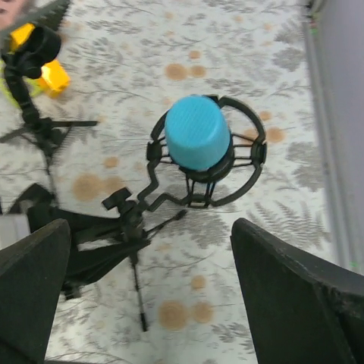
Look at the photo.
TCP lateral offset to the blue mic at (196, 133) (cm): right: 3
fingertips to the blue mic at (196, 133) along approach axis (cm): 7
